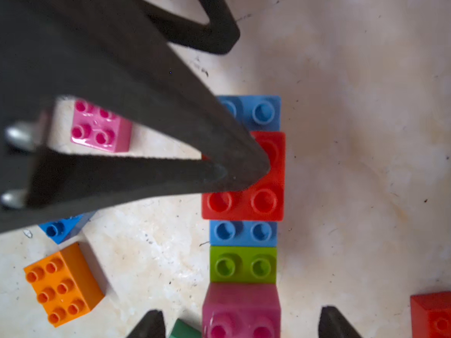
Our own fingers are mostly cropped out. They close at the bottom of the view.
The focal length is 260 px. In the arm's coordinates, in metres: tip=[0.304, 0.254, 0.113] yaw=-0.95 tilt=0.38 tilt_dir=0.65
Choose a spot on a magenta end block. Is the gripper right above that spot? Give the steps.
Magenta end block: at (242, 337)
Where the gripper would land: (238, 327)
Offset right in the image ≈ 0.002 m
Offset up in the image ≈ -0.005 m
Image right, in the arm's axes = (cos(yaw), sin(yaw)) = (cos(-0.95), sin(-0.95)) = (0.582, -0.813)
Image up, in the arm's axes = (-sin(yaw), cos(yaw)) = (0.813, 0.582)
Move = offset right · image right + offset up · image up = 0.002 · (0.582, -0.813) + (-0.005) · (0.813, 0.582) = (-0.003, -0.005) m
Goal = tip + move = (0.304, 0.254) + (-0.003, -0.005) = (0.301, 0.249) m
Distance to move = √((-0.003)² + (-0.005)²) = 0.006 m
Lined up (within 0.02 m)? 0.006 < 0.02, so yes
